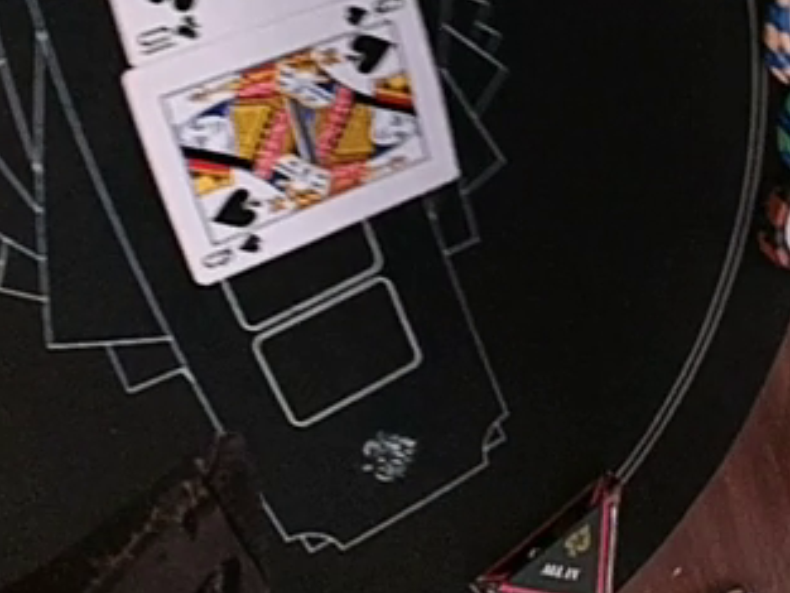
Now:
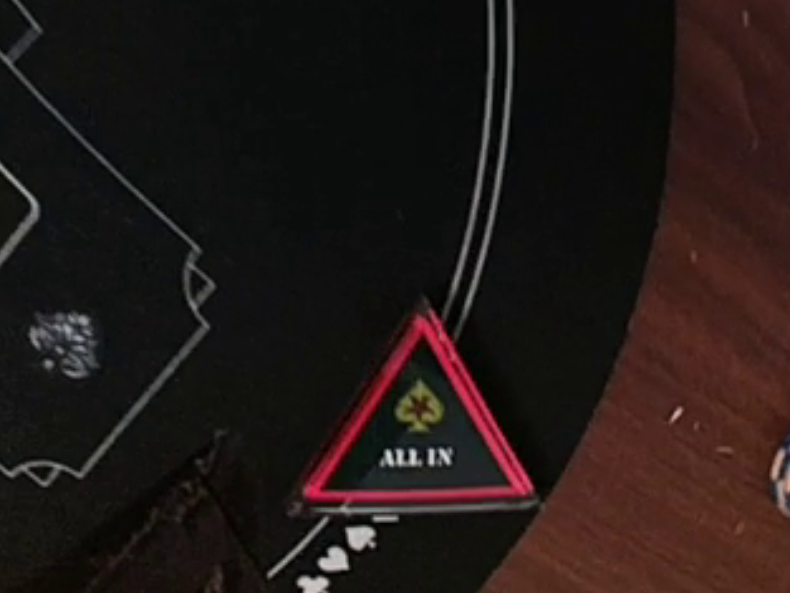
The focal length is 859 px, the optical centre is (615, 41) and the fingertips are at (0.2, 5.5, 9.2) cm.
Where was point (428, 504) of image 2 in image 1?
out of view
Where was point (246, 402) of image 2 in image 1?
[476, 518]
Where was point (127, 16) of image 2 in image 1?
[537, 252]
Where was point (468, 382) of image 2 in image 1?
[611, 530]
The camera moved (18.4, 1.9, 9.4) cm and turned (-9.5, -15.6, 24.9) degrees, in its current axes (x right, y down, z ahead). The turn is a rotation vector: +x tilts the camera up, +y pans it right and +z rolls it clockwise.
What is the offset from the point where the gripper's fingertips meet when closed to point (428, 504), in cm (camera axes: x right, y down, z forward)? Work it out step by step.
Match in image 1: out of view, so can't triangulate
Depth by eye ~ 20.2 cm
Right of the camera ~ -5.0 cm
Down from the camera ~ 12.3 cm
From the fingertips = (right, down, depth) - fingertips = (-5.0, 12.3, 20.2) - (0.2, 5.5, 9.2) = (-5.2, 6.8, 11.0) cm
Would closing now pinch that exact spot? no
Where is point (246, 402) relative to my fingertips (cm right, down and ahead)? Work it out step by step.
Match in image 1: (476, 518)
Lens distortion: too large to triangulate
Depth by eye ~ 18.9 cm
Right of the camera ~ -9.3 cm
Down from the camera ~ 9.1 cm
From the fingertips = (right, down, depth) - fingertips = (-9.3, 9.1, 18.9) - (0.2, 5.5, 9.2) = (-9.5, 3.6, 9.7) cm
Would closing now pinch that exact spot? no
